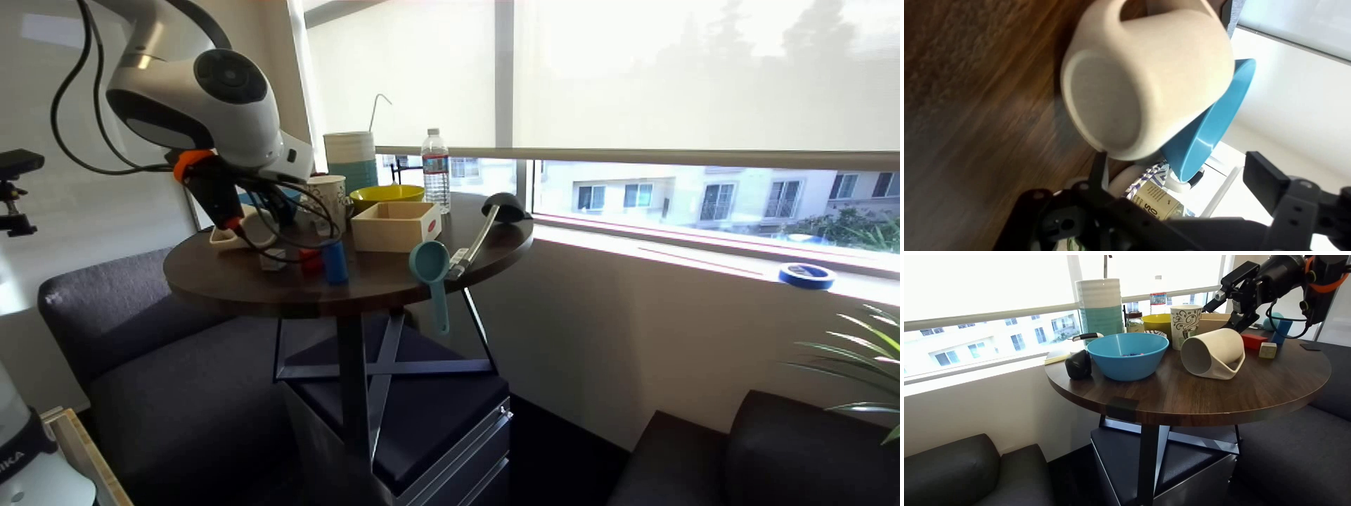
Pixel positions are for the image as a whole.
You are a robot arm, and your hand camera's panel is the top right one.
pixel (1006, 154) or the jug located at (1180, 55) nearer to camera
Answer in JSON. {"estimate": "jug located at (1180, 55)"}
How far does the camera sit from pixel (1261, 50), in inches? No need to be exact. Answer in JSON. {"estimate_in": 48}
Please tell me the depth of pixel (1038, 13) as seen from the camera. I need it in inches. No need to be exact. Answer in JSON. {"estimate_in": 5}
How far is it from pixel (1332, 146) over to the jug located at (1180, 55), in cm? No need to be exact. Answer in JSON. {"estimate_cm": 149}
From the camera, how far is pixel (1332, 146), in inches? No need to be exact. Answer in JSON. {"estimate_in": 50}
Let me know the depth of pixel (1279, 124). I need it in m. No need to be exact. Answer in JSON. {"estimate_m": 1.36}
